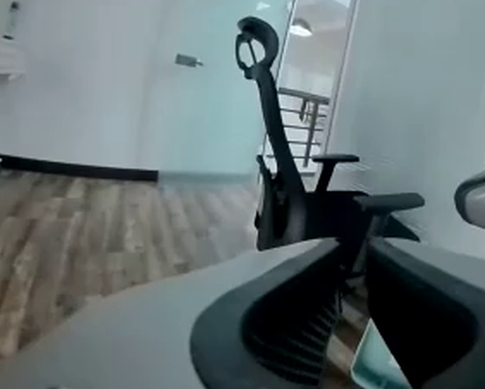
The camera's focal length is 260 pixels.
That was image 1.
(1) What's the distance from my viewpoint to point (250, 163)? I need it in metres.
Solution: 2.60 meters
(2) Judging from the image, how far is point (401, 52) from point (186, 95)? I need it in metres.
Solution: 1.74 meters
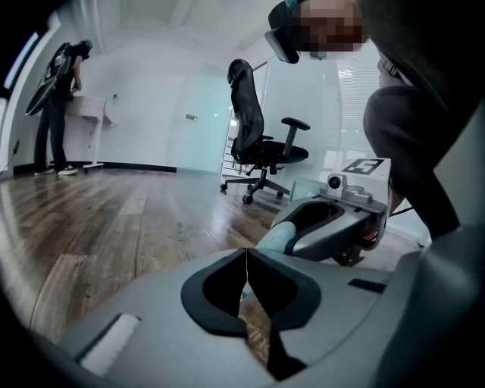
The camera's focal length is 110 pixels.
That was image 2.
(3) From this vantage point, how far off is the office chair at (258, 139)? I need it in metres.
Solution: 0.72 meters
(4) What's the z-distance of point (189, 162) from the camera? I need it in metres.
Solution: 2.07 meters
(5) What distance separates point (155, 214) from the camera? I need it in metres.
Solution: 0.36 meters
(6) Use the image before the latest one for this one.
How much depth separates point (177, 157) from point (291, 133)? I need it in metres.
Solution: 0.55 meters
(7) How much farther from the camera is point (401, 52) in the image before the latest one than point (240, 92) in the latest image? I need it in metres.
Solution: 0.29 meters
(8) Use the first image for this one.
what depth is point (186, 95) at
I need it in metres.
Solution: 2.17 meters
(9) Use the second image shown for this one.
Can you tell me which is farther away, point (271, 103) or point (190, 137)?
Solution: point (190, 137)
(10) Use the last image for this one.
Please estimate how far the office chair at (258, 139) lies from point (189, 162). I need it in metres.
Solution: 1.77 meters
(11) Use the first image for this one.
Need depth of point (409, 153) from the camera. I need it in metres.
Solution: 1.08 meters
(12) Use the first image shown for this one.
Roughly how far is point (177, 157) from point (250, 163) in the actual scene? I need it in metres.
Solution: 0.67 meters
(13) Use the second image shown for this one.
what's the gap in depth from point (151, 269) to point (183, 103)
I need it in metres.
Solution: 1.48 meters
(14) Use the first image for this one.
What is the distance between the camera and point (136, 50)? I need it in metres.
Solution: 1.92 meters
